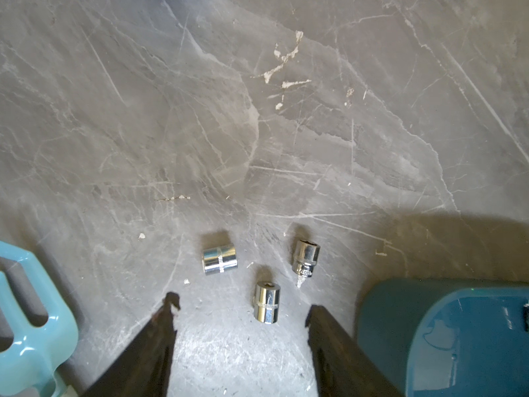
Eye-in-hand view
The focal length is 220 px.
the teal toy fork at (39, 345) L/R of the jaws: Left.
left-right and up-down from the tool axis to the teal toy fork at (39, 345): 0.139 m left; 0.071 m down.
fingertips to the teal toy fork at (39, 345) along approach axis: 0.031 m.
